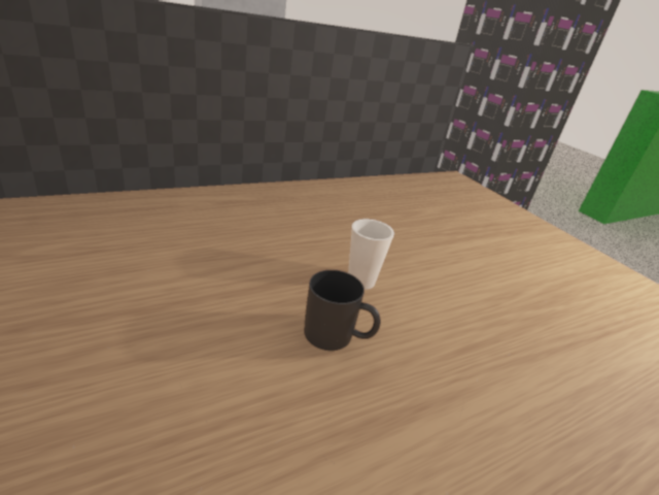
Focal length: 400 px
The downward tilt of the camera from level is 31 deg.
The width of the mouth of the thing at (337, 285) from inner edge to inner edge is 7.0 centimeters.
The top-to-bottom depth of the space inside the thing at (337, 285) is 7.5 centimeters.
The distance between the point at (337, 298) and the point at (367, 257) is 8.9 centimeters.
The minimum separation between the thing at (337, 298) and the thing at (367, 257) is 7.8 centimeters.
